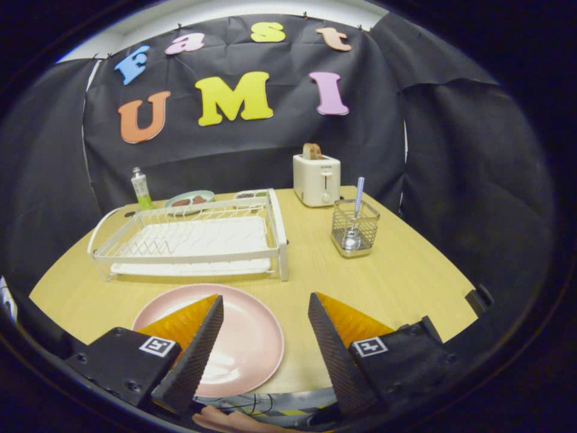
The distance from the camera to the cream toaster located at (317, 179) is 589mm.
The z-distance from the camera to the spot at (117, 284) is 267mm.
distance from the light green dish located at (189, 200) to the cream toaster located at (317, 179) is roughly 523mm
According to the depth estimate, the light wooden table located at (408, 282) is 290mm from the camera.
